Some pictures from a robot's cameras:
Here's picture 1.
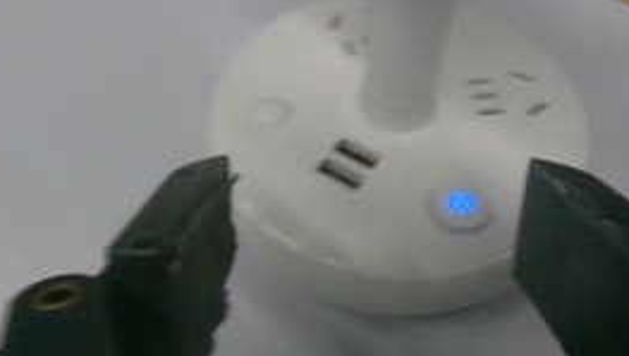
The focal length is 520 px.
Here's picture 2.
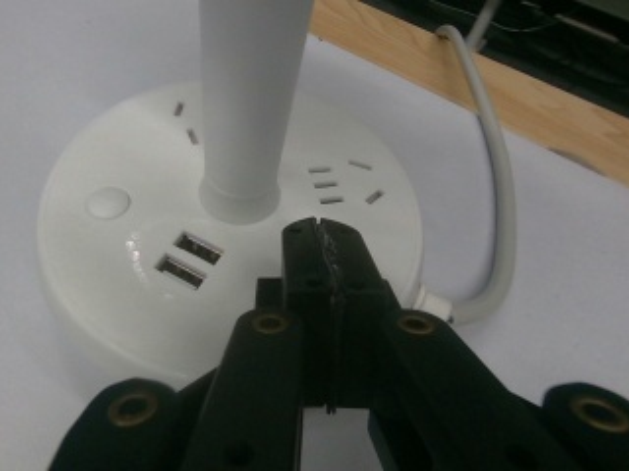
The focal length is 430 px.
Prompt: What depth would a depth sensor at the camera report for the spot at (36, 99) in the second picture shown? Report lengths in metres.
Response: 0.175 m

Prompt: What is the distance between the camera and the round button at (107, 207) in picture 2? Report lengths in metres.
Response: 0.118 m

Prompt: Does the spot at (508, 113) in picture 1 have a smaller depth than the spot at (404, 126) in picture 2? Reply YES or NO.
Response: YES

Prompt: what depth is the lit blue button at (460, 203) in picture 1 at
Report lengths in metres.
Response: 0.139 m

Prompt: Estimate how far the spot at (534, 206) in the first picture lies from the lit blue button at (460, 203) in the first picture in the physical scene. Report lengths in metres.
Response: 0.047 m

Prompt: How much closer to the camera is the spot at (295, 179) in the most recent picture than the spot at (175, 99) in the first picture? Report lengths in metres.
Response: 0.065 m

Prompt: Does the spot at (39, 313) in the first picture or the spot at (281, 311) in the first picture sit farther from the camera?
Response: the spot at (281, 311) in the first picture

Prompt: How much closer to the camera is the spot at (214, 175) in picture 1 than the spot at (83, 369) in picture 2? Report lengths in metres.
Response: 0.028 m

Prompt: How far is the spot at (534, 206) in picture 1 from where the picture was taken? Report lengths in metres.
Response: 0.091 m

